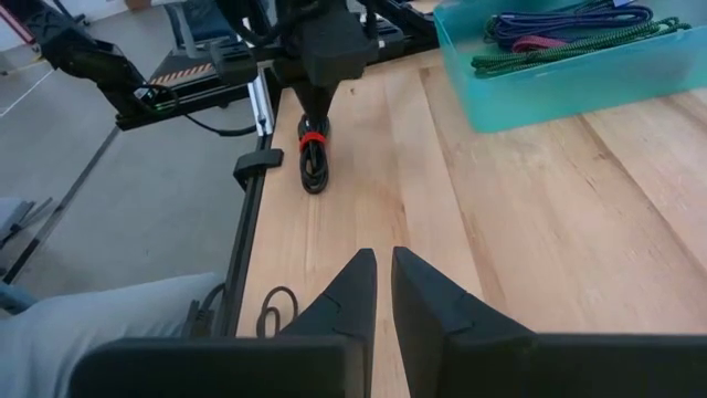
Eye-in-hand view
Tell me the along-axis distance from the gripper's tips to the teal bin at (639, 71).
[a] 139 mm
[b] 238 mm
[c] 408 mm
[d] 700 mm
b

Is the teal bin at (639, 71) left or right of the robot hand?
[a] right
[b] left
a

